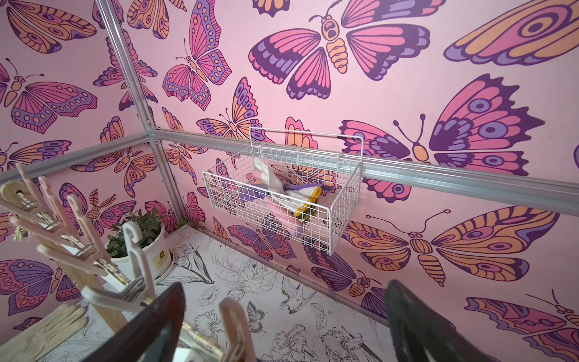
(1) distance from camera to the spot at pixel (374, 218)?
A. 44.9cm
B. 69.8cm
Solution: A. 44.9cm
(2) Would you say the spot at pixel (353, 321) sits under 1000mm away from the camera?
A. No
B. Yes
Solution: B. Yes
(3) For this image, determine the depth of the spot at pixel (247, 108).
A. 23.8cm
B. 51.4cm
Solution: B. 51.4cm
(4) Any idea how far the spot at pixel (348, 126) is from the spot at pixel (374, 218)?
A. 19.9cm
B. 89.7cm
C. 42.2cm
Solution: A. 19.9cm
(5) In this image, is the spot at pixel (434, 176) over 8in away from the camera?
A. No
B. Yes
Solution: B. Yes
